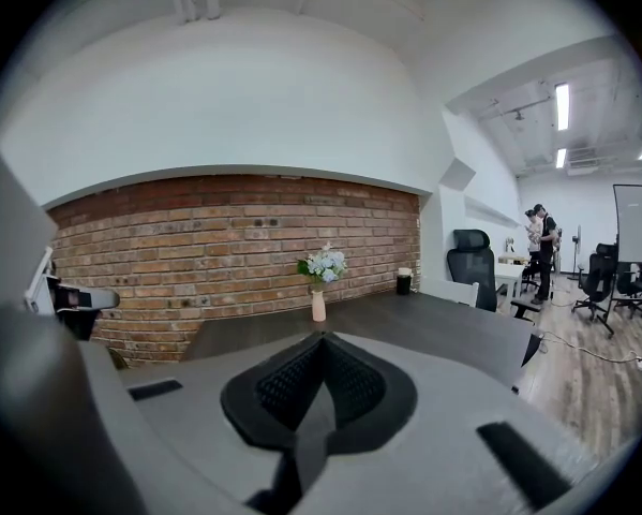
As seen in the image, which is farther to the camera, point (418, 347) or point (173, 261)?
point (173, 261)

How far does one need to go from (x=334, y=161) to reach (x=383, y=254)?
2.048ft

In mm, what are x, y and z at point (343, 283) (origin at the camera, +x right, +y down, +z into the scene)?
(127, 148, 897)

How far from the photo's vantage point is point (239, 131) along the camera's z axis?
531mm

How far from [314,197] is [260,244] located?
36.1 centimetres

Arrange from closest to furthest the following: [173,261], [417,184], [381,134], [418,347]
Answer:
[418,347] < [173,261] < [381,134] < [417,184]

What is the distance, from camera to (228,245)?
26.95 inches

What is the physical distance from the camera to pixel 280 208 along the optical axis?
0.755 meters

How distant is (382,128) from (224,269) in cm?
116.5

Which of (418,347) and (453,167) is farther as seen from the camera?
(453,167)

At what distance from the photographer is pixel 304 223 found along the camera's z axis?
2.633 ft

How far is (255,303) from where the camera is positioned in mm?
740

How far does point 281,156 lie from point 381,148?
1.861 ft

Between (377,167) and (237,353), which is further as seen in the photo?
(377,167)

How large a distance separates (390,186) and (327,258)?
646mm

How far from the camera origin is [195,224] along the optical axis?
624 millimetres

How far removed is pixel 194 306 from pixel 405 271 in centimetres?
113.5

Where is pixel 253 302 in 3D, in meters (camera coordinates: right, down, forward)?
(-0.326, 0.216, 0.736)

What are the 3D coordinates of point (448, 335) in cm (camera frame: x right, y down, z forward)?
(44.2, 27.5, 44.5)

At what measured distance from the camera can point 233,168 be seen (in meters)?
0.578

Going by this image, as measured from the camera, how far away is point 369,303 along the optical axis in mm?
819

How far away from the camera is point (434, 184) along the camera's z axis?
924 millimetres

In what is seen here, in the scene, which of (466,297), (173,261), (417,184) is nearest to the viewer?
(173,261)
